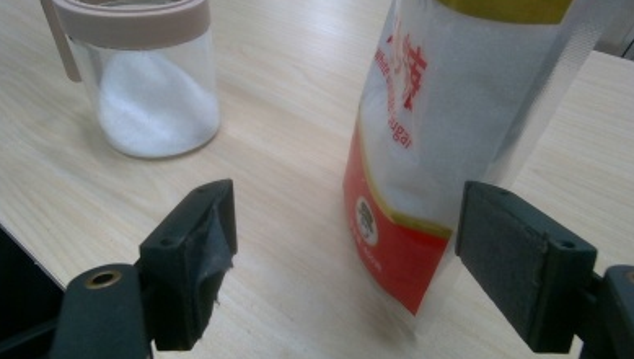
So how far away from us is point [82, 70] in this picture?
It's about 200 millimetres away.
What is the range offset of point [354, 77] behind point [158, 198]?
By about 135 millimetres.
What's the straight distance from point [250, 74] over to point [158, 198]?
About 168 millimetres apart.
